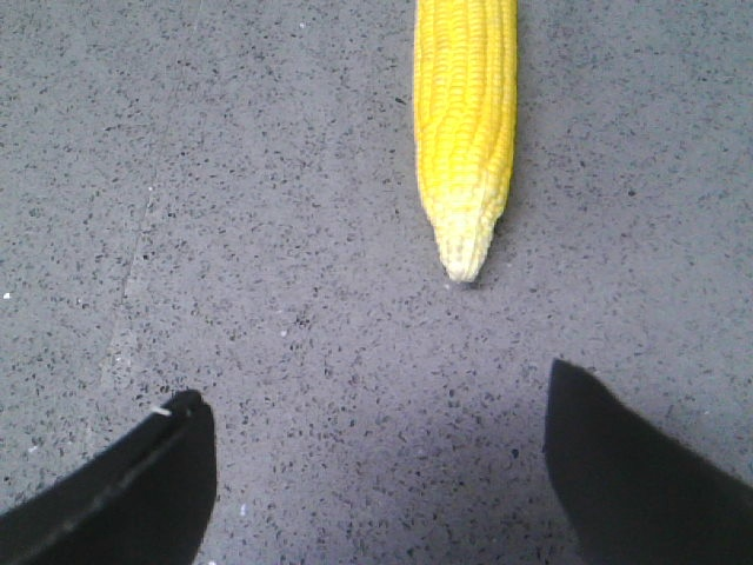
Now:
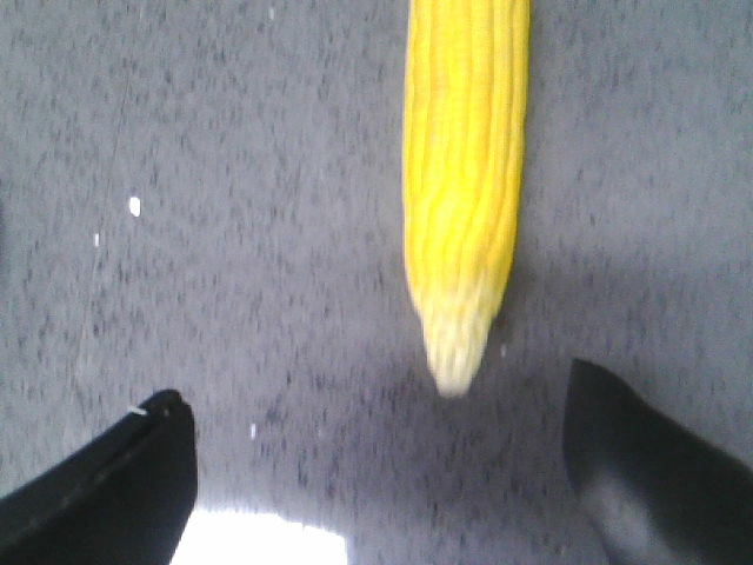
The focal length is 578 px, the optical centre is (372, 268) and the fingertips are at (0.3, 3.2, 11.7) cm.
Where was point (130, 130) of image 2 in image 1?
[182, 107]
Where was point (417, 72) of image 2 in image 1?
[423, 39]
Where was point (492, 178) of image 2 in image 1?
[490, 106]
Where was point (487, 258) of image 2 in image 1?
[488, 164]
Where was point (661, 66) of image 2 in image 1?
[633, 51]
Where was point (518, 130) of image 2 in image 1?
[510, 76]
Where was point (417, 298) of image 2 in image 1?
[428, 205]
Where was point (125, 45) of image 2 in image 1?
[181, 49]
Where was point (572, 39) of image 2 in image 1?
[555, 35]
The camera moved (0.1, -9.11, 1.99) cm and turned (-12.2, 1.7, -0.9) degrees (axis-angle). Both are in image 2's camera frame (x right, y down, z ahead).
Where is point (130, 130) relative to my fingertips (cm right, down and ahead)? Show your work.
In image 1: (182, 107)
Lens distortion: small
Corrected for the turn = (182, 107) rotated by (12.2, -1.7, 0.9) degrees = (148, -43)
Parallax in y = -43 - 130 = -173 px
Pixels from centre = -43 - 268 = -311 px
Depth = (focal length × move down - pixels from centre × move ahead) / parallax = (578 × (-9.11) - (-311) × 1.99) / (-173) = (-5265.58 - (-618.89)) / (-173) = -4646.69 / (-173) = 26.9 cm
Right of the camera = (x - centre x) × depth / focal length = (130 - 372) × 26.9 / 578 = -11.3 cm
Down from the camera = (y - centre y) × depth / focal length = (130 - 268) × 26.9 / 578 = -6.4 cm
Offset = (right, down, depth) - fingertips = (-11.3, -6.4, 26.9) - (0.3, 3.2, 11.7) = (-11.6, -9.6, 15.2) cm
Between the fingers? no
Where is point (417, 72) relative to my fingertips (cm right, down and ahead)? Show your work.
In image 1: (423, 39)
Lens distortion: small
Corrected for the turn = (423, 39) rotated by (12.2, -1.7, 0.9) degrees = (416, -117)
Parallax in y = -117 - 72 = -189 px
Pixels from centre = -117 - 268 = -385 px
Depth = (focal length × move down - pixels from centre × move ahead) / parallax = (578 × (-9.11) - (-385) × 1.99) / (-189) = (-5265.58 - (-766.15)) / (-189) = -4499.43 / (-189) = 23.8 cm
Right of the camera = (x - centre x) × depth / focal length = (417 - 372) × 23.8 / 578 = 1.9 cm
Down from the camera = (y - centre y) × depth / focal length = (72 - 268) × 23.8 / 578 = -8.1 cm
Offset = (right, down, depth) - fingertips = (1.9, -8.1, 23.8) - (0.3, 3.2, 11.7) = (1.6, -11.3, 12.1) cm
Between the fingers? no
